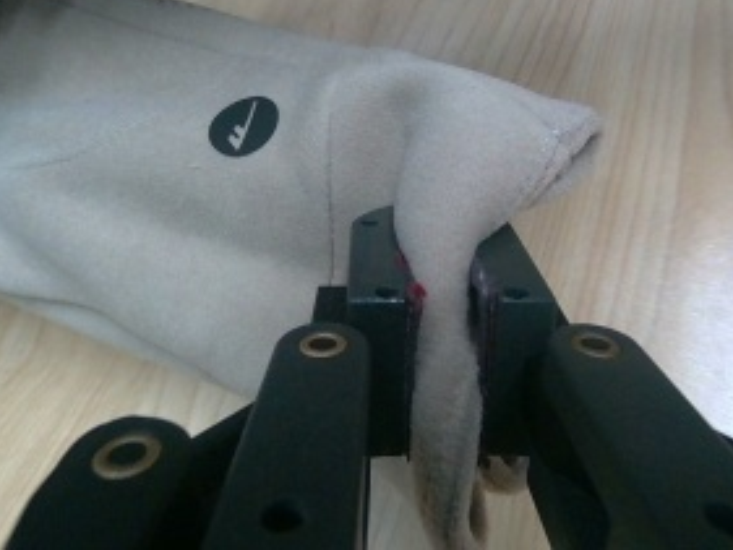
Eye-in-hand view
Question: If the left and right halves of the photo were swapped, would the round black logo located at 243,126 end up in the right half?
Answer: yes

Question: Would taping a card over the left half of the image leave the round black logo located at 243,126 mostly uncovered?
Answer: no

